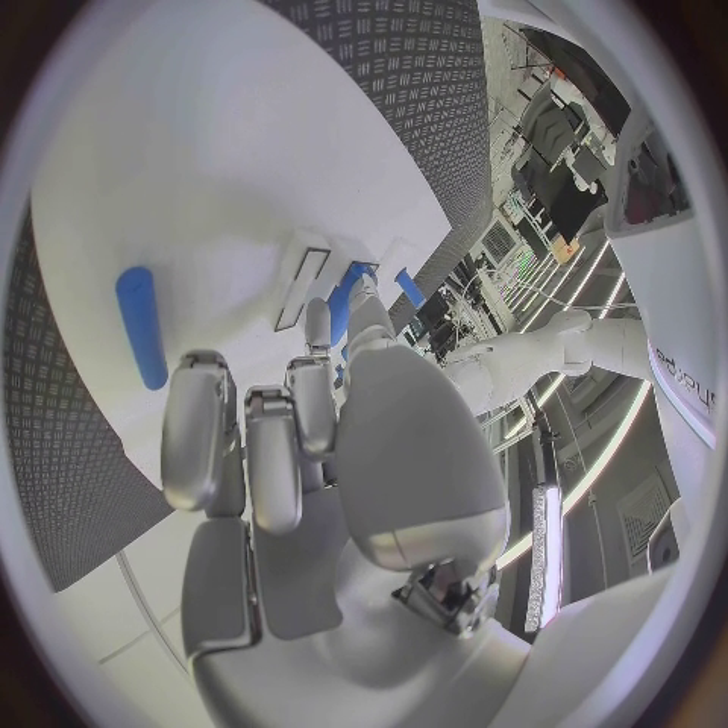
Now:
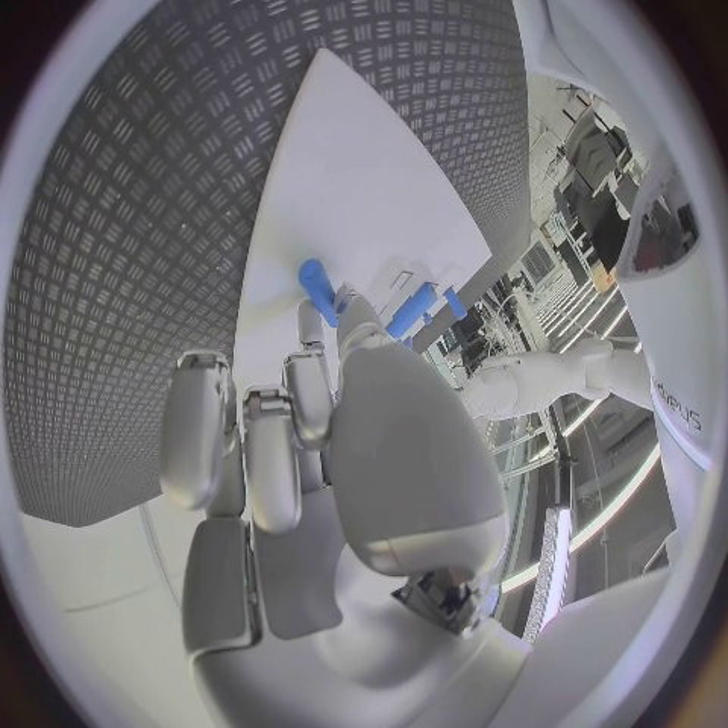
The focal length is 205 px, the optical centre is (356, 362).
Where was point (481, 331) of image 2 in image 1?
[447, 316]
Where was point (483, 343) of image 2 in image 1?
[450, 327]
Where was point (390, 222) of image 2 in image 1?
[278, 179]
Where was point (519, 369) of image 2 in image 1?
[492, 356]
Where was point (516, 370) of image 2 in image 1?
[489, 359]
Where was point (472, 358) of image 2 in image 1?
[441, 344]
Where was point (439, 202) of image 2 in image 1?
[361, 144]
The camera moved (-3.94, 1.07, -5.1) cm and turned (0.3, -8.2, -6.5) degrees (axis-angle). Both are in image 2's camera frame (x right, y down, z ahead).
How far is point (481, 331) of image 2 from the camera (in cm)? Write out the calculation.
Same point in image 1: (447, 316)
Lens distortion: too large to triangulate
Estimated depth: about 159.2 cm
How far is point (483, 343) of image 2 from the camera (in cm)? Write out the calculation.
Same point in image 1: (450, 327)
Lens distortion: too large to triangulate
Estimated depth: about 160.6 cm
